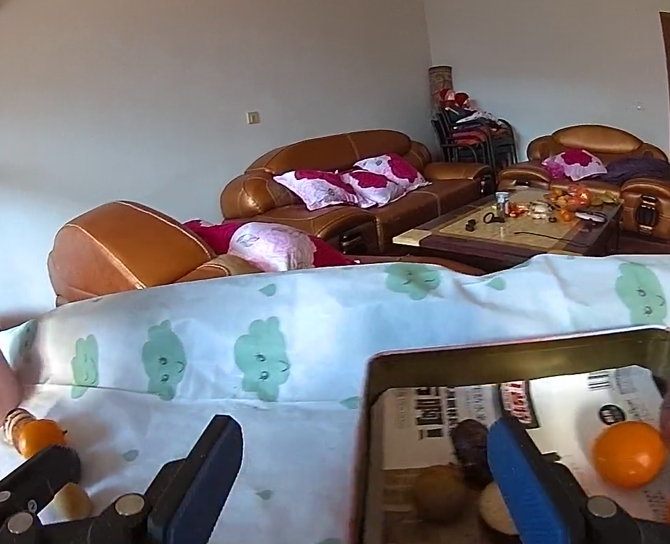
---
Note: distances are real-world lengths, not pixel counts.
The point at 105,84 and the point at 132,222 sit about 1.4 m from each other.
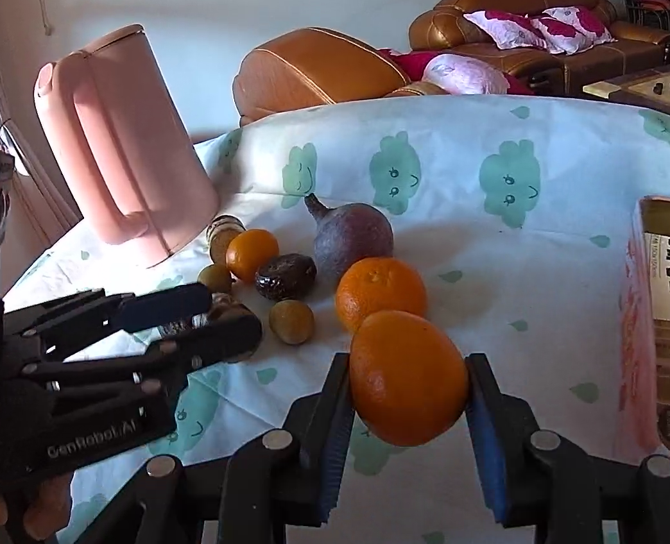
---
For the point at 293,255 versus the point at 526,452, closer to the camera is the point at 526,452.
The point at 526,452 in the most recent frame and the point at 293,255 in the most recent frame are 0.2 m apart.
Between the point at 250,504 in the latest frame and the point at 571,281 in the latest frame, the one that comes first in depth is the point at 250,504 in the latest frame.
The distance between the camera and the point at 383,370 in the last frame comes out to 0.1 m.
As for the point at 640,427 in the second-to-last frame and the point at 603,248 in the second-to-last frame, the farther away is the point at 603,248 in the second-to-last frame.
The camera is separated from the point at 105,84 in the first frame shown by 2.0 m.
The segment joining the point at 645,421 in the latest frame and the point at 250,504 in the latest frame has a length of 0.1 m.
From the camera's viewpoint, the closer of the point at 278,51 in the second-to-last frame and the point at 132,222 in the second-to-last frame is the point at 132,222 in the second-to-last frame.
